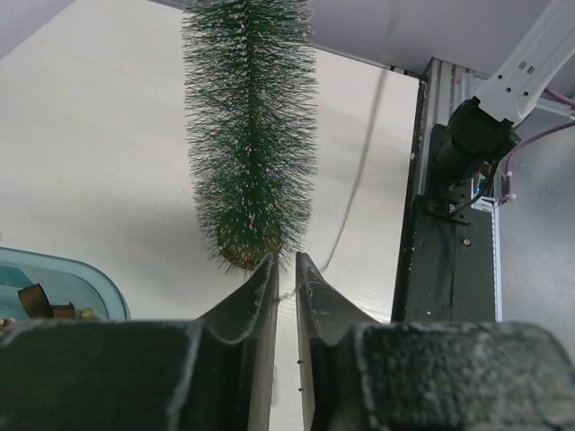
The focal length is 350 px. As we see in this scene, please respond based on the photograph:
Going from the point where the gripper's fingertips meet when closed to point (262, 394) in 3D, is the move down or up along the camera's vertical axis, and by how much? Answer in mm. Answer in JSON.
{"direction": "down", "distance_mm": 20}

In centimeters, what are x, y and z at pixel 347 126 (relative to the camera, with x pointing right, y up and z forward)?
(9.8, 16.0, 60.8)

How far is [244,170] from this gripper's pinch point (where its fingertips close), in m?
0.185

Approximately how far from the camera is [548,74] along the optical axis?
14.85 inches

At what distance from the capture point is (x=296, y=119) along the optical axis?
30.9 cm

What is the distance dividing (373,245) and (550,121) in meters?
0.497

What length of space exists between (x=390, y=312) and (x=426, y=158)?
0.916ft

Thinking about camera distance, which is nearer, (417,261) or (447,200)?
(417,261)

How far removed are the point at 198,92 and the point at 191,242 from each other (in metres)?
0.226

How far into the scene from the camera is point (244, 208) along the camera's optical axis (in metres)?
0.339

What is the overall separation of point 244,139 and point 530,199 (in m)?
0.512

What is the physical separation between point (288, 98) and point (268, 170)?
6.6cm

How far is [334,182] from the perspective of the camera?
0.538 m

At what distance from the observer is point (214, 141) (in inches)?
12.02

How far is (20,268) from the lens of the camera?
34.1 centimetres

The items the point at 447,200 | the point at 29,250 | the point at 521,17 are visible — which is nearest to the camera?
the point at 29,250

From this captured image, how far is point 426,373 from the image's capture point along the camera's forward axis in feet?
0.104

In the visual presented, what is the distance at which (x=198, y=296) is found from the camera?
419 mm

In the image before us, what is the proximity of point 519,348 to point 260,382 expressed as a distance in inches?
1.91

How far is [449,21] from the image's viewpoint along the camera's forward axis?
2.229ft

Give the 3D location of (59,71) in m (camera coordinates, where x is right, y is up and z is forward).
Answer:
(-0.387, 0.246, 0.582)

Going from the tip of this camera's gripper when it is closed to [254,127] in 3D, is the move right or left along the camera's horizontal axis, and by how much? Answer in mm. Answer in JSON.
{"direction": "left", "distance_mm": 29}

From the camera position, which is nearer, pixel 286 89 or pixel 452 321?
pixel 286 89

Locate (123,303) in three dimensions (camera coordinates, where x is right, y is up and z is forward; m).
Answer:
(-0.157, -0.079, 0.327)

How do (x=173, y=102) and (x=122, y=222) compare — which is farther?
(x=173, y=102)

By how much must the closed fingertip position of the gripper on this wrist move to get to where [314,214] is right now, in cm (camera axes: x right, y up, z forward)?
(3.5, 2.4, 35.4)

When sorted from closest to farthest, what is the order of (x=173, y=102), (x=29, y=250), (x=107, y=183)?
(x=29, y=250) → (x=107, y=183) → (x=173, y=102)
